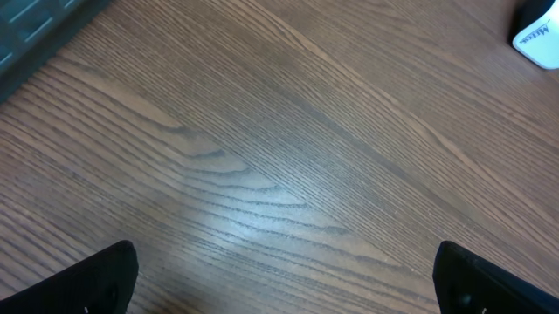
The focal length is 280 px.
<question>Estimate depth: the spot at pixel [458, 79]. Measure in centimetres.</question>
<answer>36.8 cm.</answer>
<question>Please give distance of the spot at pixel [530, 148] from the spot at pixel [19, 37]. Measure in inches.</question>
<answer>21.5 in.</answer>
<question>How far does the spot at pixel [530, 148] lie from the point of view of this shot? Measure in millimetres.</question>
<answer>377 mm.</answer>
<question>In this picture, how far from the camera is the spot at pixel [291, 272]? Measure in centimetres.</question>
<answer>25.1 cm.</answer>
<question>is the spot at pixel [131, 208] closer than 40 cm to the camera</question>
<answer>Yes.</answer>
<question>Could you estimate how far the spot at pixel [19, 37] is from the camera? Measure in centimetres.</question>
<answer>18.6 cm.</answer>
